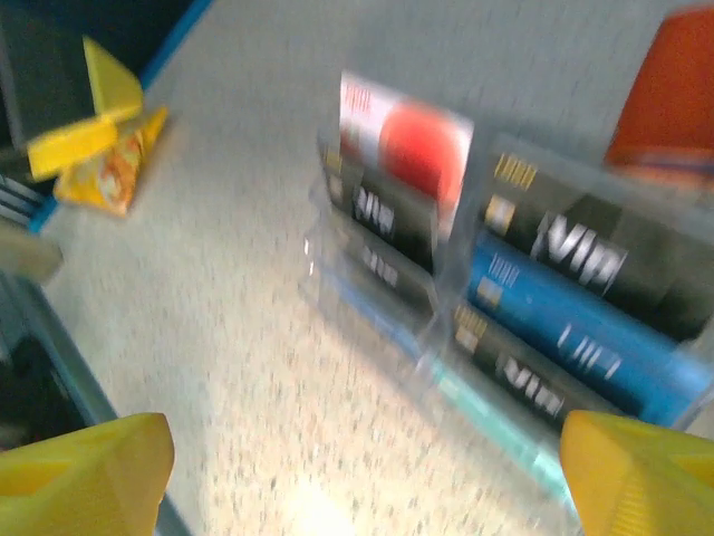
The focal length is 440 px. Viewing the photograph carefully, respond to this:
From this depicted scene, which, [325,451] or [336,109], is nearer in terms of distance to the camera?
[325,451]

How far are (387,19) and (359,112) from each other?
0.247 meters

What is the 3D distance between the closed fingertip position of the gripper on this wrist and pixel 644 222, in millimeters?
102

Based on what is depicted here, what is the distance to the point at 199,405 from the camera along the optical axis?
1.064 ft

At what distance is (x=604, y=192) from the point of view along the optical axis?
0.439 ft

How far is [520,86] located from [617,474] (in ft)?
0.954

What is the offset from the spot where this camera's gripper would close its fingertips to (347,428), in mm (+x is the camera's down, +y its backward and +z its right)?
(60, -171, -8)

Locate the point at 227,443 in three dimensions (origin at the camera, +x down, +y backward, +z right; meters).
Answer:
(0.118, -0.300, -0.091)

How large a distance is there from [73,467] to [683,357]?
15.5cm

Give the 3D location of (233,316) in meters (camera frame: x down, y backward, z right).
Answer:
(0.035, -0.344, -0.098)

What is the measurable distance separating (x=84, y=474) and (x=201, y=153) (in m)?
0.438

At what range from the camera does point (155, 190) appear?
0.470 m

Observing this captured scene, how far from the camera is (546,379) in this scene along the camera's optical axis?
168 mm

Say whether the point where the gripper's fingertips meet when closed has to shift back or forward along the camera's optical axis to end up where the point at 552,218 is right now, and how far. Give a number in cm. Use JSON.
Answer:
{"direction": "forward", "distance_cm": 5.6}

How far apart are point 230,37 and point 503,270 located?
504 mm

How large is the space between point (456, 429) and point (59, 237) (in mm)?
530

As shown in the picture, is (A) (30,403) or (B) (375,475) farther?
(A) (30,403)

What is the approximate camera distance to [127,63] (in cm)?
60.7

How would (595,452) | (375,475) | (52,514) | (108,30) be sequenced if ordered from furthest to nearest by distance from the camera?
(108,30) > (375,475) > (595,452) > (52,514)

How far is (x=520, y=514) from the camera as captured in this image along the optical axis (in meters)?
0.207

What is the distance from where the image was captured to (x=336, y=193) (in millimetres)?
245

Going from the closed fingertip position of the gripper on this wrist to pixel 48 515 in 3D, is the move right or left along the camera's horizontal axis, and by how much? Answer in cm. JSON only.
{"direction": "left", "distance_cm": 4.4}

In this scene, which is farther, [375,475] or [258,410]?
[258,410]

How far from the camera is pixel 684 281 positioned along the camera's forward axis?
12.4 centimetres

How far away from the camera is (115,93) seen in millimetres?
216

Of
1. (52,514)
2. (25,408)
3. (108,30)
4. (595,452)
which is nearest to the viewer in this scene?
(52,514)

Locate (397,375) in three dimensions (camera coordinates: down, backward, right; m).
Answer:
(0.062, -0.263, 0.023)
